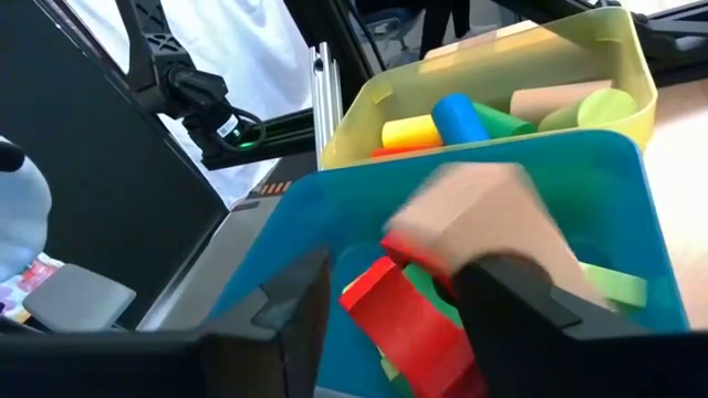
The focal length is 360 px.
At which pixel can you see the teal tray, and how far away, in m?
(620,210), 0.156 m

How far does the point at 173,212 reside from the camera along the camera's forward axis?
1.945 meters

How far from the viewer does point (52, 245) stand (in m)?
1.479

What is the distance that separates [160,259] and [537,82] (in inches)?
78.90

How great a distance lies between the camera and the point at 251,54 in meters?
2.523

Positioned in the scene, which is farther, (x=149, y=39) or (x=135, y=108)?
(x=135, y=108)

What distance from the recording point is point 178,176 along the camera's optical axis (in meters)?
1.985

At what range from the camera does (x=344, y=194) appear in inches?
9.36

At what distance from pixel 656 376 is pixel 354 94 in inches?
12.40

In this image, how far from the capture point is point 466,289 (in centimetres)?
9.0

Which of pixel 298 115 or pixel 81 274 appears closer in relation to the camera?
pixel 298 115

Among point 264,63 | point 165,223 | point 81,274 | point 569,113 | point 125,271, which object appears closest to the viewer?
point 569,113

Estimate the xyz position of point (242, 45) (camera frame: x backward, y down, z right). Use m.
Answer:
(-2.462, -1.051, -0.758)

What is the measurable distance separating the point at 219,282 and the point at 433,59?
1.699 meters

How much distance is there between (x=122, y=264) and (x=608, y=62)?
1984 millimetres

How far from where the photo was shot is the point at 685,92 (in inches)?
9.27

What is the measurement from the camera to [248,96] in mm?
2473

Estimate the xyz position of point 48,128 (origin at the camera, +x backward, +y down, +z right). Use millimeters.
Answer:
(-1490, -291, -1279)
